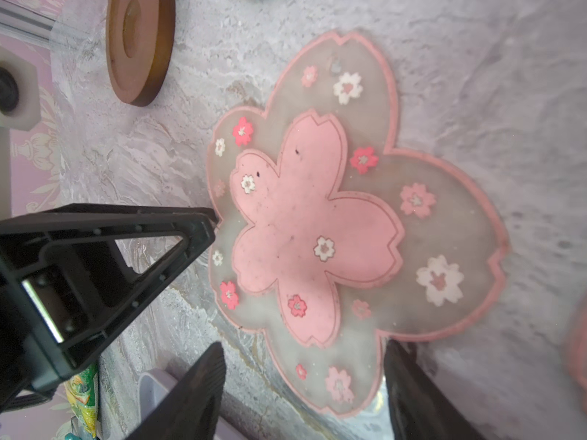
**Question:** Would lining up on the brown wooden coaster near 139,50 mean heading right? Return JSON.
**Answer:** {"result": false}

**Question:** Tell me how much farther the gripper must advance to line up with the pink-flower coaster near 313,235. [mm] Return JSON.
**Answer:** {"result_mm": 34}

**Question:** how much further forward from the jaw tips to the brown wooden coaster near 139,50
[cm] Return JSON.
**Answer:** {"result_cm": 17.1}

